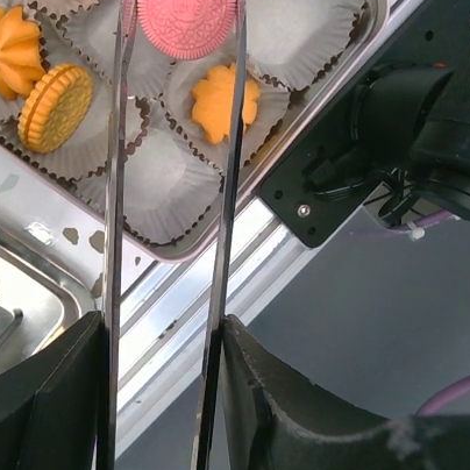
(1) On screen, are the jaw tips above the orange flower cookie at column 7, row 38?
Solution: no
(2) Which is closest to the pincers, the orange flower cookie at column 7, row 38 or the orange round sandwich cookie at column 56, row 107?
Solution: the orange round sandwich cookie
